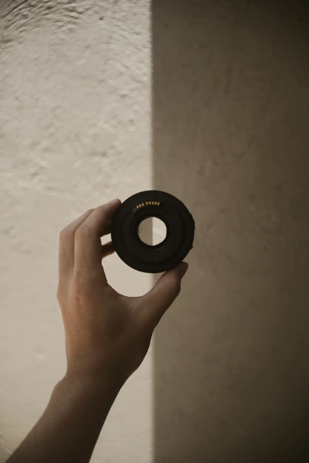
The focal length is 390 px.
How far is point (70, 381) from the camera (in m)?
0.274
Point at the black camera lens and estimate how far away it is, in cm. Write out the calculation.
Position in the image: (158, 251)
Edges: (113, 245), (192, 217)
Size in pixels = √((192 − 113)² + (245 − 217)²) = 84 px
Real size ≈ 6.8 cm
Distance = focal length × real size / size in pixels = 390 × 6.8 / 84 = 31.6 cm
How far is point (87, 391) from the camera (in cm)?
27.1
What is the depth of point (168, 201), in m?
0.321
